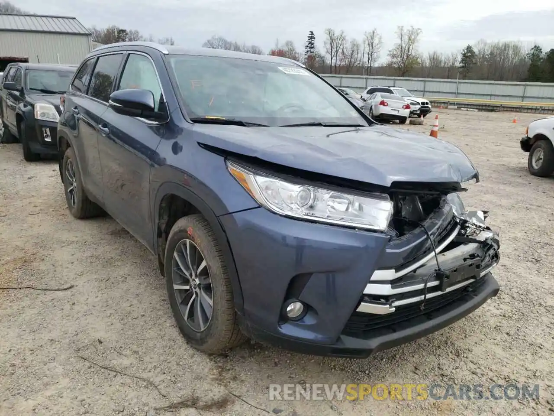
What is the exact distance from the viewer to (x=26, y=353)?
2.52m

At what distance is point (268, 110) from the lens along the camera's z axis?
9.77 ft

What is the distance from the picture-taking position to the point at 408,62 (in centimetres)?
6888

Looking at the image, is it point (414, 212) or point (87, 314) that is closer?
point (414, 212)

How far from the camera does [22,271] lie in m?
3.57

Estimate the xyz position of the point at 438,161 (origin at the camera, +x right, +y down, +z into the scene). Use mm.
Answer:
(837, -239, 2211)

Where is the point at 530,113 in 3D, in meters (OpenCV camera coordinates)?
(18.87, -7.01, 31.70)

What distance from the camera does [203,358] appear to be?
2.53 meters

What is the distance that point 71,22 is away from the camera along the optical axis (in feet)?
129

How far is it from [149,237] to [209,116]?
97 cm

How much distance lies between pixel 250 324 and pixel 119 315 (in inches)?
51.2

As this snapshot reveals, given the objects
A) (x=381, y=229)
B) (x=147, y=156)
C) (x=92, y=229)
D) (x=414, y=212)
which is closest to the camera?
(x=381, y=229)

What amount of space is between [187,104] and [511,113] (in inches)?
1342

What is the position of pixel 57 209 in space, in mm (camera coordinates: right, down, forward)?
(-2699, 19, 5242)

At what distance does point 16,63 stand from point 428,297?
10445 mm

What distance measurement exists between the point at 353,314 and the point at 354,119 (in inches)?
71.7

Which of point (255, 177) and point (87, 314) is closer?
point (255, 177)

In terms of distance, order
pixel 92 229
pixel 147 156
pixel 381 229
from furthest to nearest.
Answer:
pixel 92 229
pixel 147 156
pixel 381 229

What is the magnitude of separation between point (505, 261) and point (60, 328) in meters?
3.81

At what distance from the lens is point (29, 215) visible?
5.02 metres

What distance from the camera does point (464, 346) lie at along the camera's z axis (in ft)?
8.96

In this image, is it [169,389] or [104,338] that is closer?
[169,389]

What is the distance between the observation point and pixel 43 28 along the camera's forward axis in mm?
37219
